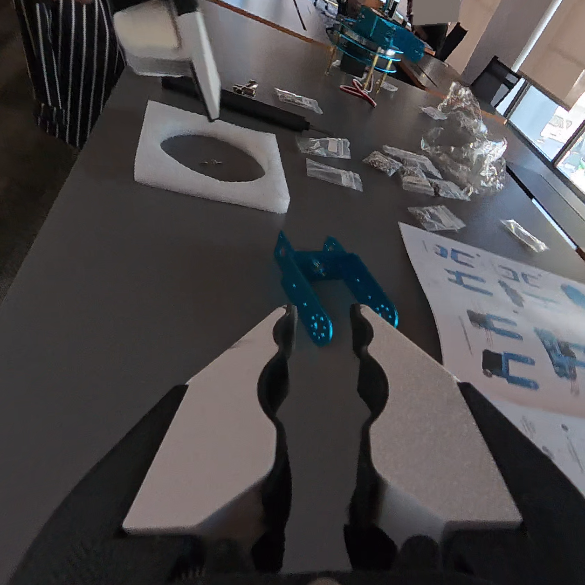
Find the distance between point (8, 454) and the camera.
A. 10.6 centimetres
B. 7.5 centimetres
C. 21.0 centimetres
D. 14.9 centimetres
D
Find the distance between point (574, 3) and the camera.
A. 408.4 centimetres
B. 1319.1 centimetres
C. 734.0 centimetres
A
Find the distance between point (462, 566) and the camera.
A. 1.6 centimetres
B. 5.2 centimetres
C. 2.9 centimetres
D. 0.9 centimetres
B
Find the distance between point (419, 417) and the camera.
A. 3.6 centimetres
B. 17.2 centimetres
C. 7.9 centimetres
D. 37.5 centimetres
C
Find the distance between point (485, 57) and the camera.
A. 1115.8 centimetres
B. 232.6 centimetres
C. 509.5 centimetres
C
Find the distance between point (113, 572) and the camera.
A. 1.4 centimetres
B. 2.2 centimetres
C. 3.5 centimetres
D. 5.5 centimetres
D
